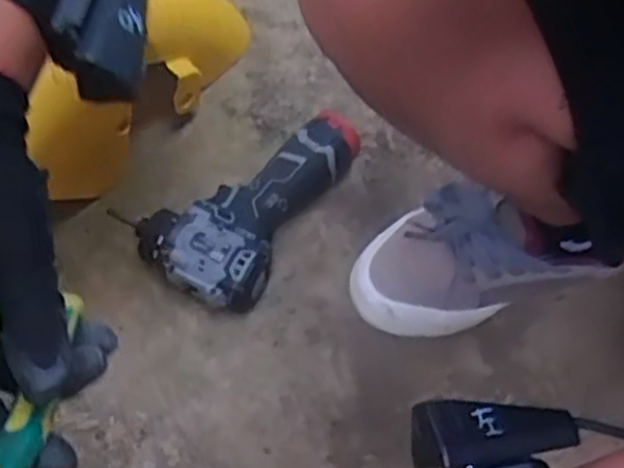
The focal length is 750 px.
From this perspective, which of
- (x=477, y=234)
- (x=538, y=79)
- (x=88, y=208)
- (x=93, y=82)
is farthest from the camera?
(x=88, y=208)

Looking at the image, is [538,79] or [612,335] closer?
[538,79]

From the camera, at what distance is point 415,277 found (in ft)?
1.963

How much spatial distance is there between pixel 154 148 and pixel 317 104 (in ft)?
0.527

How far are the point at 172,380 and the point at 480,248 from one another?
26.4 cm

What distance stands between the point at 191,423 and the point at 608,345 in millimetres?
348

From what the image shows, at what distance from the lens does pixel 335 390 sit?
23.71 inches

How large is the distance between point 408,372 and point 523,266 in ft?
0.416

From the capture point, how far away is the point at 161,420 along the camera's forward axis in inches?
22.82

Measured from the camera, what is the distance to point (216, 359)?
607 mm

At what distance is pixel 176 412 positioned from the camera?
0.582m

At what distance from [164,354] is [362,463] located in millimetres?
179

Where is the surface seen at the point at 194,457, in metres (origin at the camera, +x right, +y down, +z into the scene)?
(-0.089, 0.170, 0.570)

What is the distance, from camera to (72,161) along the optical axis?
62.1cm

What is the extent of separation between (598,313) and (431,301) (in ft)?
0.511

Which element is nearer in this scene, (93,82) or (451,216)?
(93,82)

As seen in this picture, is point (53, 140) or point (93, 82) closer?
point (93, 82)

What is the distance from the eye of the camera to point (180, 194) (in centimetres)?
65.4

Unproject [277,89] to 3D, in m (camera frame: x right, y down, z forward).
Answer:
(-0.034, -0.139, 0.725)

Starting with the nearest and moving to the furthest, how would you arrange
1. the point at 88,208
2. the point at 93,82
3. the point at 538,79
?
the point at 538,79 < the point at 93,82 < the point at 88,208

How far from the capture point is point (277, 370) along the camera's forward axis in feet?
1.986

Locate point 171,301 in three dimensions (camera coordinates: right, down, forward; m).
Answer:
(-0.117, 0.056, 0.626)

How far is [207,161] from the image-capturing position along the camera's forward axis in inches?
26.82
